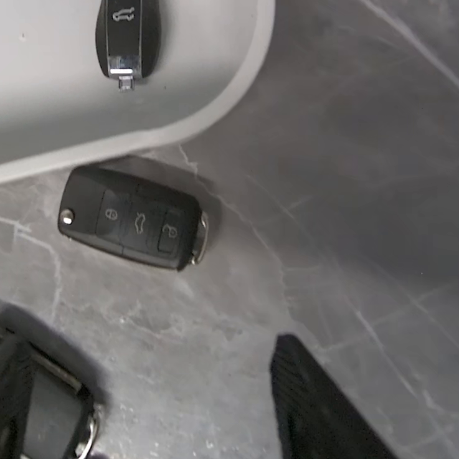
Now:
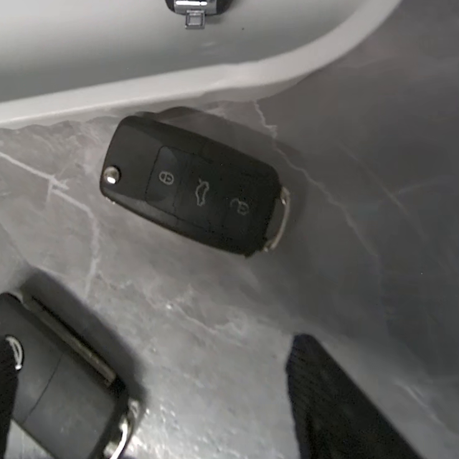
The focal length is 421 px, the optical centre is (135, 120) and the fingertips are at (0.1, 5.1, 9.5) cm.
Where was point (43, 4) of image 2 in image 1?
[0, 75]
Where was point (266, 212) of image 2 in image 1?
[191, 233]
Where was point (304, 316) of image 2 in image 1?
[228, 313]
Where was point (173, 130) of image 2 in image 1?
[115, 174]
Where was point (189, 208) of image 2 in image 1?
[131, 237]
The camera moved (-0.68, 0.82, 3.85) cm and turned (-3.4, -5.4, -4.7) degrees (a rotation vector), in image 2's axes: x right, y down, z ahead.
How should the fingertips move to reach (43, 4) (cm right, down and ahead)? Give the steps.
In image 1: (0, 75)
Lens distortion: small, but non-square pixels can throw off triangulation
Depth ≈ 19.2 cm
Right of the camera ≈ -4.2 cm
Down from the camera ≈ -5.0 cm
From the fingertips = (right, down, depth) - fingertips = (-4.2, -5.0, 19.2) - (0.1, 5.1, 9.5) = (-4.3, -10.1, 9.7) cm
If I closed now, would that point be between the fingertips? no
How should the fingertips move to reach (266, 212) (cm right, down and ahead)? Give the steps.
In image 1: (191, 233)
Lens distortion: small
Without the rotation = (191, 233) rotated by (3.4, 5.4, 4.7) degrees = (222, 214)
Disparity in x = 222 - 266 = -44 px
Pixels from centre = 222 - 135 = 87 px
Depth = (focal length × move right - pixels from centre × move ahead) / disparity = (421 × (-0.68) - 87 × 3.85) / (-44) = (-286.28 - 334.95) / (-44) = -621.23 / (-44) = 14.1 cm
Right of the camera ≈ 4.4 cm
Down from the camera ≈ 2.9 cm
From the fingertips = (right, down, depth) - fingertips = (4.4, 2.9, 14.1) - (0.1, 5.1, 9.5) = (4.3, -2.2, 4.6) cm
If I closed now, would that point be between the fingertips? no
